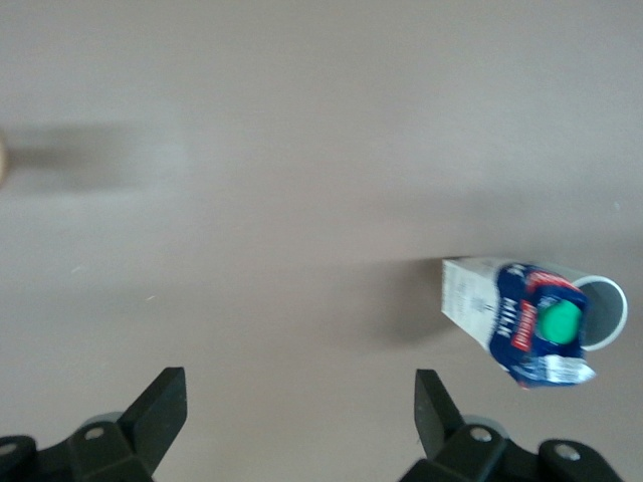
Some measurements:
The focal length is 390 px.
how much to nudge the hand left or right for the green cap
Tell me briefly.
About 20.8 centimeters right.
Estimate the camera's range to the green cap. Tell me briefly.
I'd estimate 32.6 centimeters.
